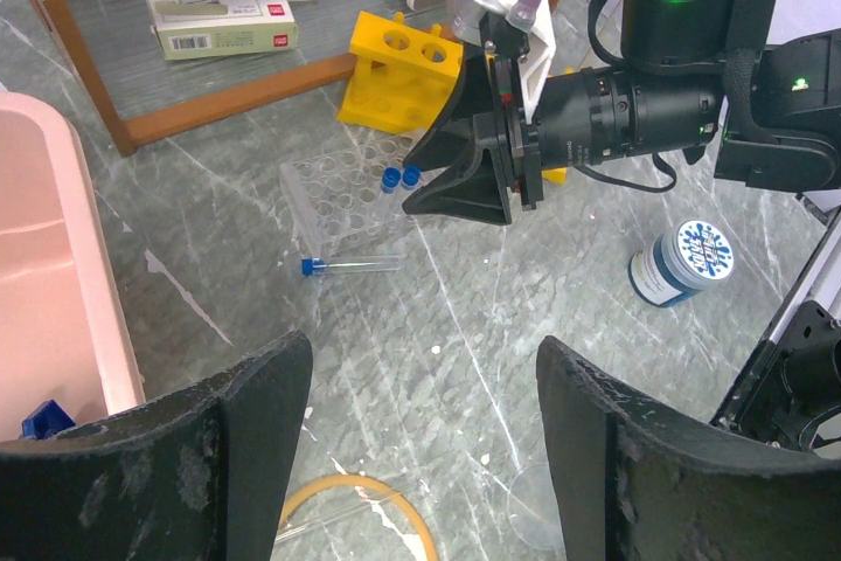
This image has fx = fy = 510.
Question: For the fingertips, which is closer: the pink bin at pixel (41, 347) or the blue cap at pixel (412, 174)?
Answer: The answer is the blue cap.

